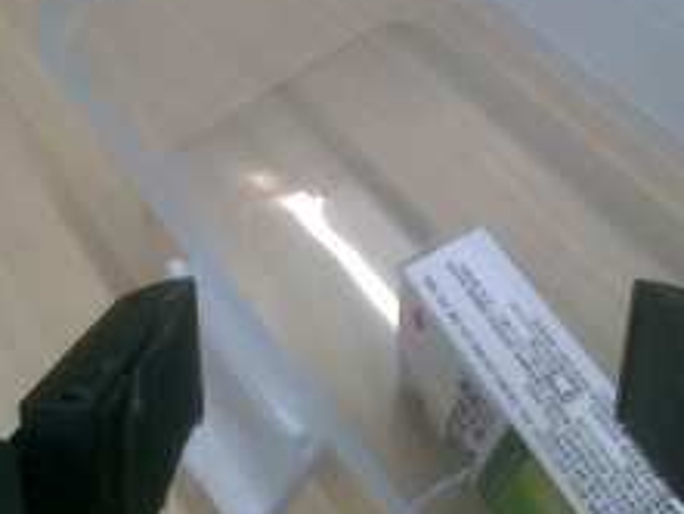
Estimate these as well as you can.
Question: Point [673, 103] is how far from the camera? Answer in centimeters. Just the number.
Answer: 33.2

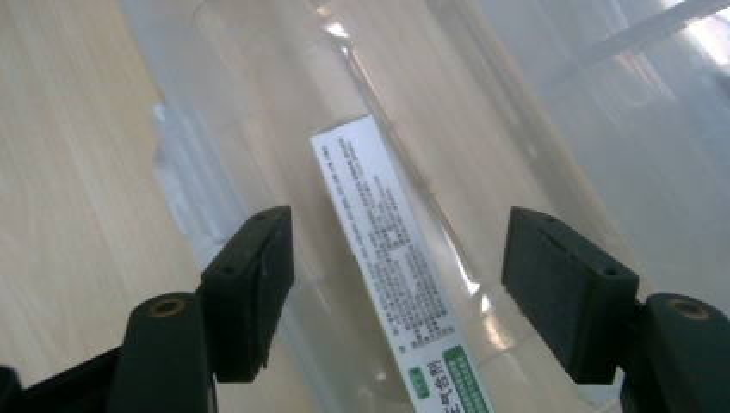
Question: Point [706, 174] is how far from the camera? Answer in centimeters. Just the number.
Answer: 25.0

